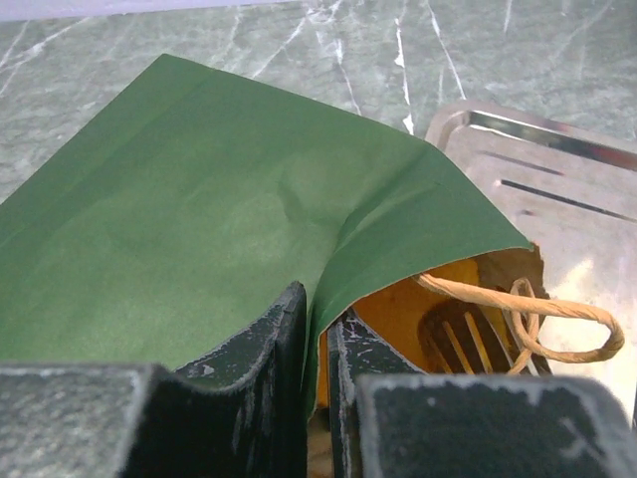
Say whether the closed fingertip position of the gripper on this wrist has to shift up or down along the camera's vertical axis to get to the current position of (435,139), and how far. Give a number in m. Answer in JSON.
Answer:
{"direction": "up", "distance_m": 0.101}

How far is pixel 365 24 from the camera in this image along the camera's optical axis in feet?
1.394

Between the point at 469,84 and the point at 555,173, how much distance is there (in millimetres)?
113

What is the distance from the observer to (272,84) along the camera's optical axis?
404 mm

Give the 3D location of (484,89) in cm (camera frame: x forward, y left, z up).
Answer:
(38.4, -15.1, 13.6)

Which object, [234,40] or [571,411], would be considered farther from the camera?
[234,40]

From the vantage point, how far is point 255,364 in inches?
3.11

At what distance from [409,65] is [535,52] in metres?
0.121

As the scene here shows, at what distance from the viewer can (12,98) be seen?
16.59 inches

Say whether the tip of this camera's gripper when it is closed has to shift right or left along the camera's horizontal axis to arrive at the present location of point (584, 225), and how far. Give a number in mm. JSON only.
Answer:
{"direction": "right", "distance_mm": 208}

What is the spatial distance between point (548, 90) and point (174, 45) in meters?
0.360

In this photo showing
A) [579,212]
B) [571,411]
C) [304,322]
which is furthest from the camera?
[579,212]

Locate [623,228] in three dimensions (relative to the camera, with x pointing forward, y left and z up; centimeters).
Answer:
(32.1, -23.6, 0.8)

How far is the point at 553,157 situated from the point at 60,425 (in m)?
0.392

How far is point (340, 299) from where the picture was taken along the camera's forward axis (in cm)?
11.8

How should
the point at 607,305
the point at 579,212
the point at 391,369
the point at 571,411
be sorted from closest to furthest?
the point at 571,411 < the point at 391,369 < the point at 607,305 < the point at 579,212

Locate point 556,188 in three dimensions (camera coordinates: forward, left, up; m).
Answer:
(0.338, -0.192, 0.040)

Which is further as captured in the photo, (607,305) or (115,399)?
(607,305)

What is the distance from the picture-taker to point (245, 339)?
0.312 feet

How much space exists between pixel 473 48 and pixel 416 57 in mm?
55

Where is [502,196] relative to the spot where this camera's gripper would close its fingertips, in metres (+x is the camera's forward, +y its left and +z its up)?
(0.190, -0.148, 0.052)

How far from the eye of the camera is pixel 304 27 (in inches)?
16.90

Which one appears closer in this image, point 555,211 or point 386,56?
point 555,211

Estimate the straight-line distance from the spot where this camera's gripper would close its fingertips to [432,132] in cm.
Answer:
25.5

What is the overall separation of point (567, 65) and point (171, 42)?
0.383 metres

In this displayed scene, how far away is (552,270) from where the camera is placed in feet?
1.026

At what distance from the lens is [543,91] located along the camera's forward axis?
378mm
